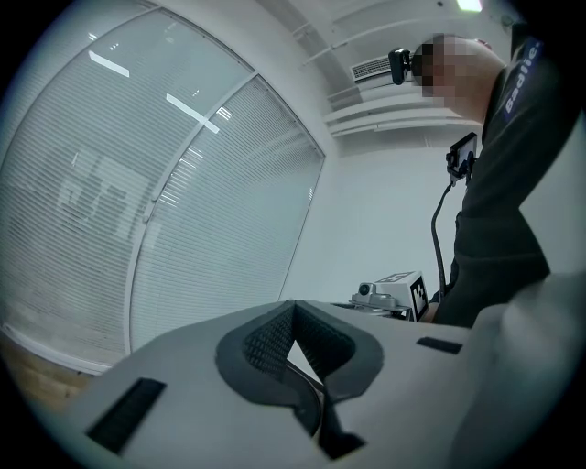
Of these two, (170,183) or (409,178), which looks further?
(409,178)

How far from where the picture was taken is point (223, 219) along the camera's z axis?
81.1cm

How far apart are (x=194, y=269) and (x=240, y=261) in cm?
31.0

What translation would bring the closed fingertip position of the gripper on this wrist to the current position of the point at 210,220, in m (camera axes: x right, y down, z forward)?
(-0.507, -0.132, 0.640)

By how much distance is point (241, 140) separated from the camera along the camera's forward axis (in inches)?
31.08

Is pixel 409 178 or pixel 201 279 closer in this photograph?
pixel 201 279

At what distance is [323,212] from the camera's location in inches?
58.15

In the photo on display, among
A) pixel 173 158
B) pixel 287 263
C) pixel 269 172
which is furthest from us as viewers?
pixel 287 263

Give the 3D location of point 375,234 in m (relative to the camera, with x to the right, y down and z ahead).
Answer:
(0.762, 0.014, 1.175)

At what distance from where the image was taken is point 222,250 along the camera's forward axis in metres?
0.827

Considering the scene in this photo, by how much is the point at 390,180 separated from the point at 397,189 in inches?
5.01

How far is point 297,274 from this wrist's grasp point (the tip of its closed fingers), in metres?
1.333

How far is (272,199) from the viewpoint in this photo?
41.78 inches

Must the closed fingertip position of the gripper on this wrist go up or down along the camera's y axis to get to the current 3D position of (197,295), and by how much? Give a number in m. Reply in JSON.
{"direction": "down", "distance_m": 0.338}

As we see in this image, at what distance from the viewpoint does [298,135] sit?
1.160 meters

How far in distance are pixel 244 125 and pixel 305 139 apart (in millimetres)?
673

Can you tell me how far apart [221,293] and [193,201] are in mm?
621

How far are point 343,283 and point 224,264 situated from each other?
1002 mm

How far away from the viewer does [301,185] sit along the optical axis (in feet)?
4.209

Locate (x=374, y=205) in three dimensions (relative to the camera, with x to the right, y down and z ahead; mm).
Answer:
(808, -281, 1267)

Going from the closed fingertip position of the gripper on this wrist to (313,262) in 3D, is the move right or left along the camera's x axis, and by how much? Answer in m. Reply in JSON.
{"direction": "right", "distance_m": 0.191}

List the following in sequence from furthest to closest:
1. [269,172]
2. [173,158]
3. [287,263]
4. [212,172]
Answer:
1. [287,263]
2. [269,172]
3. [212,172]
4. [173,158]

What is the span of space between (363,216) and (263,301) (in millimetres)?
1242

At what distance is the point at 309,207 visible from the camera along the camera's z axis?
4.582ft

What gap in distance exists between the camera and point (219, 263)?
82.4 centimetres

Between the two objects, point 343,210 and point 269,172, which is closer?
point 269,172

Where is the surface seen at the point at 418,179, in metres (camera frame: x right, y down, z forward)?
(1.277, -0.557, 1.072)
